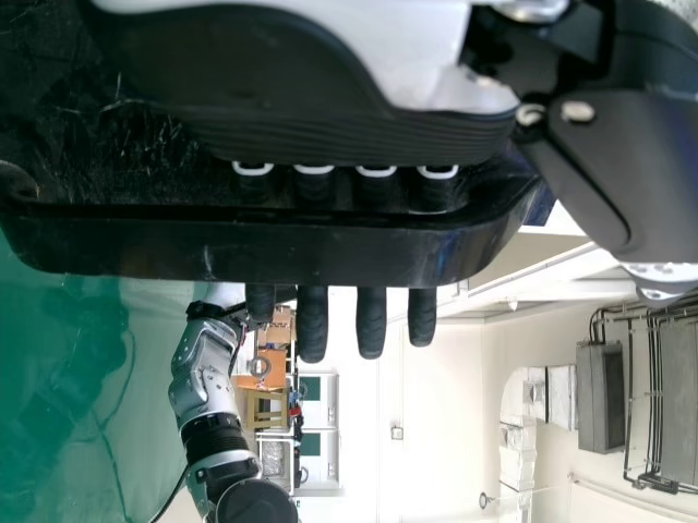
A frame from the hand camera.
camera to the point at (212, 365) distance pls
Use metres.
Looks like 0.410 m.
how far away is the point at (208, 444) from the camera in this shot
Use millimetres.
About 339 mm.
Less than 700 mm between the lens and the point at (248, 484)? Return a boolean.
True
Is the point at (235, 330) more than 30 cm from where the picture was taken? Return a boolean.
True
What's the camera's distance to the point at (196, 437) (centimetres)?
34.9 cm or so.
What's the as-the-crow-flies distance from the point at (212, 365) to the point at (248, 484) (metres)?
Approximately 0.142 m.
